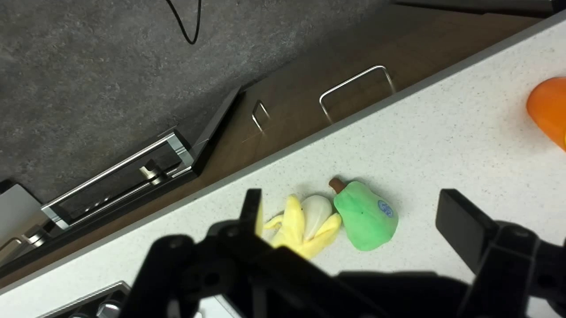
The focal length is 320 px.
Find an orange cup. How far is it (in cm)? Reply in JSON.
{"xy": [550, 106], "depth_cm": 31.8}
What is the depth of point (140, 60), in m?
1.272
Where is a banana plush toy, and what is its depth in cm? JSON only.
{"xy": [293, 221], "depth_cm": 39.0}
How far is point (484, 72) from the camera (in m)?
0.347
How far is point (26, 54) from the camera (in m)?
1.286
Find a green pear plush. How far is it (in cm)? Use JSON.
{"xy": [365, 218], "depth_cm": 38.3}
